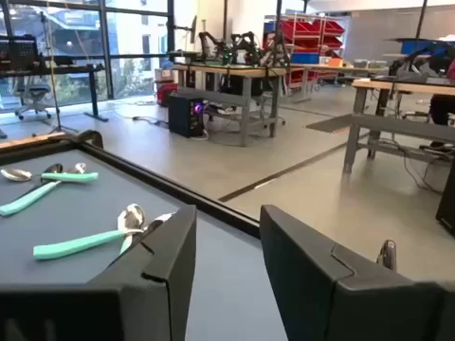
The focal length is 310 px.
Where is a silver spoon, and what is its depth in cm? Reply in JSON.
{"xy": [133, 217], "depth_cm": 44.1}
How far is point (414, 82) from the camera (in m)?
2.117
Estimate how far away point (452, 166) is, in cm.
194.0
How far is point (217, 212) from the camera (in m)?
0.465
